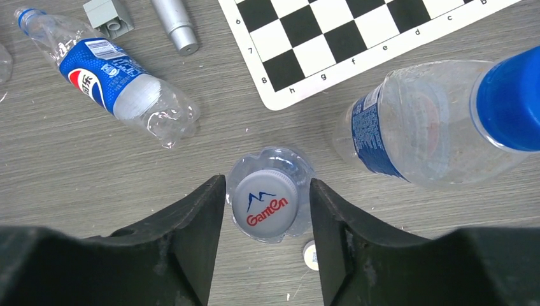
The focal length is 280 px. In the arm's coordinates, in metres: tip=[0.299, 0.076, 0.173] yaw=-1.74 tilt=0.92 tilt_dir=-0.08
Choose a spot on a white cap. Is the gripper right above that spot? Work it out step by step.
White cap: pixel (265, 199)
Going straight down, the gripper lands at: (265, 185)
Error right in the picture ≈ 0.002 m
Error up in the picture ≈ -0.006 m
Picture right, in the arm's axes = (cos(yaw), sin(yaw)) = (cos(-1.74), sin(-1.74)) = (-0.168, -0.986)
Picture up, in the arm's axes = (-sin(yaw), cos(yaw)) = (0.986, -0.168)
Move = error right × picture right + error up × picture up = 0.002 × (-0.168, -0.986) + (-0.006) × (0.986, -0.168) = (-0.006, -0.001) m
Target = tip + move = (0.299, 0.076) + (-0.006, -0.001) = (0.293, 0.075) m
Distance to move = √((-0.006)² + (-0.001)²) = 0.006 m
Lined up (within 0.02 m)? 0.006 < 0.02, so yes
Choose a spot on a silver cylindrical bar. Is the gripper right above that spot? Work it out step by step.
Silver cylindrical bar: pixel (181, 33)
Going straight down, the gripper lands at: (265, 185)
Error right in the picture ≈ -0.109 m
Error up in the picture ≈ 0.150 m
Picture right, in the arm's axes = (cos(yaw), sin(yaw)) = (cos(-1.74), sin(-1.74)) = (-0.168, -0.986)
Picture up, in the arm's axes = (-sin(yaw), cos(yaw)) = (0.986, -0.168)
Move = error right × picture right + error up × picture up = -0.109 × (-0.168, -0.986) + 0.150 × (0.986, -0.168) = (0.166, 0.082) m
Target = tip + move = (0.299, 0.076) + (0.166, 0.082) = (0.465, 0.158) m
Distance to move = √(0.166² + 0.082²) = 0.185 m
Lined up (within 0.02 m)? 0.185 ≥ 0.02, so no
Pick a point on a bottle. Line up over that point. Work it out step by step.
Bottle: pixel (147, 103)
Going straight down, the gripper lands at: (265, 185)
Error right in the picture ≈ -0.127 m
Error up in the picture ≈ 0.069 m
Picture right, in the arm's axes = (cos(yaw), sin(yaw)) = (cos(-1.74), sin(-1.74)) = (-0.168, -0.986)
Picture up, in the arm's axes = (-sin(yaw), cos(yaw)) = (0.986, -0.168)
Move = error right × picture right + error up × picture up = -0.127 × (-0.168, -0.986) + 0.069 × (0.986, -0.168) = (0.089, 0.114) m
Target = tip + move = (0.299, 0.076) + (0.089, 0.114) = (0.388, 0.190) m
Distance to move = √(0.089² + 0.114²) = 0.145 m
Lined up before moving (within 0.02 m)? 0.145 ≥ 0.02, so no
